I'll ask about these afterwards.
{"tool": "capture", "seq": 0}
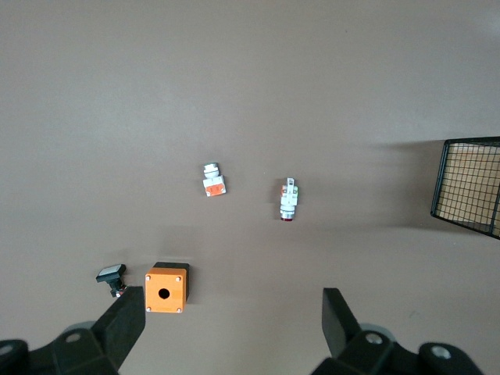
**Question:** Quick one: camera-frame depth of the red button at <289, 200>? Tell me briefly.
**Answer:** Roughly 22.8 inches.

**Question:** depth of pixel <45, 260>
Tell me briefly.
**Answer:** Pixel <45, 260> sits about 24.8 inches away.

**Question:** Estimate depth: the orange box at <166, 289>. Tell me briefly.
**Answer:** Roughly 23.0 inches.

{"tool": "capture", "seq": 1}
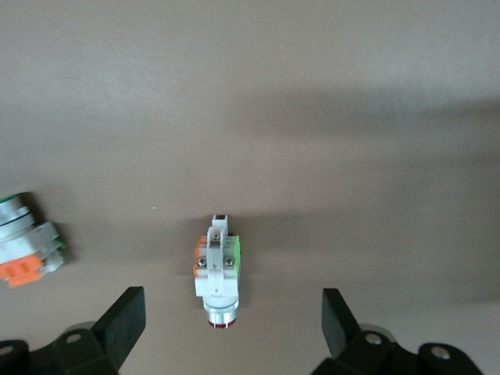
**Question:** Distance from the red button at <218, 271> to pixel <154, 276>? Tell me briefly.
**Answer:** Around 2.9 inches.

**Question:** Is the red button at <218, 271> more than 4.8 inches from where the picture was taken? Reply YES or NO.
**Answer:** YES

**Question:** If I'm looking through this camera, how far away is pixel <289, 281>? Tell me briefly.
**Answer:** I'd estimate 10.0 inches.

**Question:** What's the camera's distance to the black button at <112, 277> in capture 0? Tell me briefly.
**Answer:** 23.8 inches, roughly.

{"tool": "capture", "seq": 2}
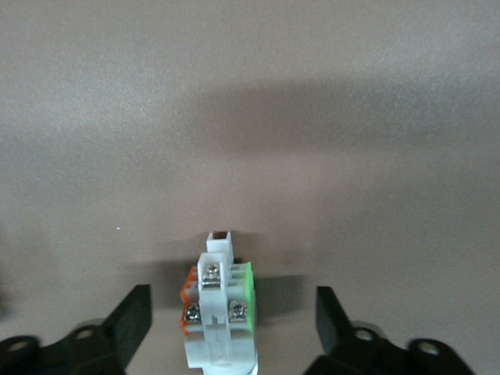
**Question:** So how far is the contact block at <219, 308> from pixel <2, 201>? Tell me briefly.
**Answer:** Best guess: 4.7 inches.

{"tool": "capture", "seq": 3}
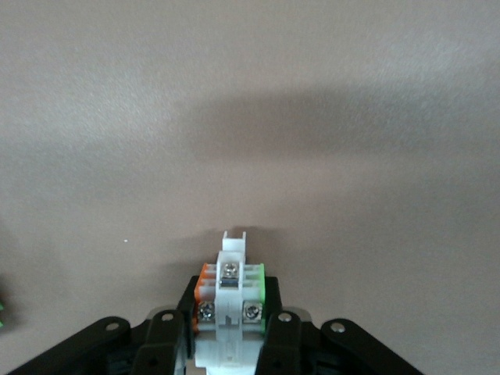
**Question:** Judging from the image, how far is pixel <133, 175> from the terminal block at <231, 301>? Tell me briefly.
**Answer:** That's roughly 3.1 inches.

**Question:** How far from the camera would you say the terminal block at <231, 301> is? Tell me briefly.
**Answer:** About 4.9 inches from the camera.

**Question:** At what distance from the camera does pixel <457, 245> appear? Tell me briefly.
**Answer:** I'd say 6.4 inches.

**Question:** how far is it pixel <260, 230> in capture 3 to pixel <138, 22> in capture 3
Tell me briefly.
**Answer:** It comes to 4.5 inches.

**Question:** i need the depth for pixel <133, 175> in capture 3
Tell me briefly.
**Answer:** It's 5.9 inches away.

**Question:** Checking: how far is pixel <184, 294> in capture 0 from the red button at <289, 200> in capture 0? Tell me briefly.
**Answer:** 10.8 inches or so.

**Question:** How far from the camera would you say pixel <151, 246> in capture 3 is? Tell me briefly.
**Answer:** About 6.3 inches from the camera.

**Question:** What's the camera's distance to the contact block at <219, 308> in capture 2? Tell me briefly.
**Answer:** It's about 4.9 inches away.

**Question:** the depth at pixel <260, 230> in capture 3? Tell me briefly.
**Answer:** About 6.3 inches from the camera.

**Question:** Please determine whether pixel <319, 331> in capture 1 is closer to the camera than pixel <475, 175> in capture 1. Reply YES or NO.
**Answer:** NO

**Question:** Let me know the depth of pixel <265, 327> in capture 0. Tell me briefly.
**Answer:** I'd say 25.8 inches.

